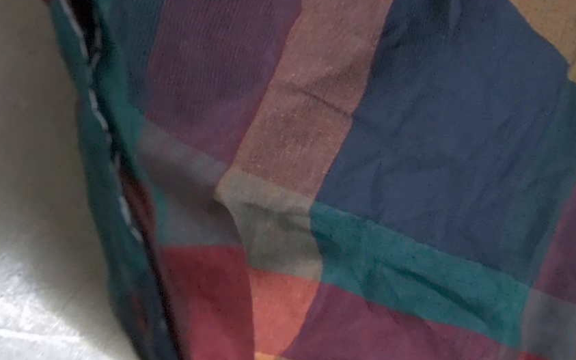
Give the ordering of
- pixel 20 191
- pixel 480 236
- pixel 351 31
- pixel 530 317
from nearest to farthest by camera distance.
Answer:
pixel 20 191, pixel 351 31, pixel 480 236, pixel 530 317

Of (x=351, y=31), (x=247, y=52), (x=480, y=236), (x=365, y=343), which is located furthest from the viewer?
(x=480, y=236)

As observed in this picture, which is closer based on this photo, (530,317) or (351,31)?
(351,31)

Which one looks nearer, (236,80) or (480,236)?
(236,80)

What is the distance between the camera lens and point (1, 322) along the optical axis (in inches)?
5.36

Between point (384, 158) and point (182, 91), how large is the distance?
93 millimetres

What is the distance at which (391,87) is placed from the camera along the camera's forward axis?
19.2cm

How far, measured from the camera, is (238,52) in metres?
0.15

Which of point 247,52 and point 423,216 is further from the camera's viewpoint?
point 423,216

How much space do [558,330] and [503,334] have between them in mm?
59

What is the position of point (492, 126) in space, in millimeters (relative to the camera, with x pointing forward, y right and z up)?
(234, 92, 25)

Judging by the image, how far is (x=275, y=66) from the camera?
162 mm

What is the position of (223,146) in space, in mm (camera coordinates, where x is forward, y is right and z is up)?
(159, -24, 11)

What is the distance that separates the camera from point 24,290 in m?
0.14

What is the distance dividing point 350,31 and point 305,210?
67 mm

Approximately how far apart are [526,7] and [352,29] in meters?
0.10

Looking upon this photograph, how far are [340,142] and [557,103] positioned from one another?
0.475 feet

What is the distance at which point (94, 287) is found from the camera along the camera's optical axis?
0.502ft

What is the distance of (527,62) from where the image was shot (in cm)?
23.6

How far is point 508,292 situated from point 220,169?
19.3 cm

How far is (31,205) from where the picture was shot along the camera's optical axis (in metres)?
0.13

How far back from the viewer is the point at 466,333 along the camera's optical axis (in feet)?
0.83

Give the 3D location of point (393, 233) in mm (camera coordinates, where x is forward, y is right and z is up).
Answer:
(217, 44, -21)
